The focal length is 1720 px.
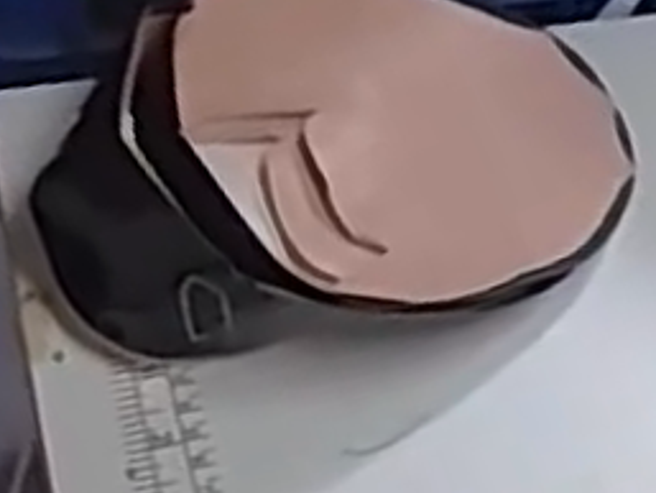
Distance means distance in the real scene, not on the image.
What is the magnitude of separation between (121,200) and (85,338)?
0.168 feet

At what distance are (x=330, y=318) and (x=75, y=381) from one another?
82 millimetres

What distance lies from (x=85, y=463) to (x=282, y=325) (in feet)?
0.246

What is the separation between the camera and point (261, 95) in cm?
58.7

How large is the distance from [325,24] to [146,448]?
0.157 meters

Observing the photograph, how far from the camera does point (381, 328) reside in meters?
0.561

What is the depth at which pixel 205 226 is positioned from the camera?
51.5 cm

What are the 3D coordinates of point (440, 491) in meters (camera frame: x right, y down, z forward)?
(0.035, 0.076, 0.531)

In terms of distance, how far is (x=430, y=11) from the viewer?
1.975 ft

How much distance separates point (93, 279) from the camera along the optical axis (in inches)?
21.34

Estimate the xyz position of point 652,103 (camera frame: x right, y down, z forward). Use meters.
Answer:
(0.120, -0.053, 0.633)

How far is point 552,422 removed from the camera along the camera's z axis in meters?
0.549

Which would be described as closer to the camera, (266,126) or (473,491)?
(473,491)

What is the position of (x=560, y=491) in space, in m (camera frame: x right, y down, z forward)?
(0.073, 0.077, 0.535)

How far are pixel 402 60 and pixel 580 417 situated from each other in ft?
0.466

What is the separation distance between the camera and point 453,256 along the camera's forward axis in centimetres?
56.7

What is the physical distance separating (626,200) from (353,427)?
126mm

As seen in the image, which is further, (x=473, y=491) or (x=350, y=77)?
(x=350, y=77)

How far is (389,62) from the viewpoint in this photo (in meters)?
0.602

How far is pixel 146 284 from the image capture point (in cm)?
53.1
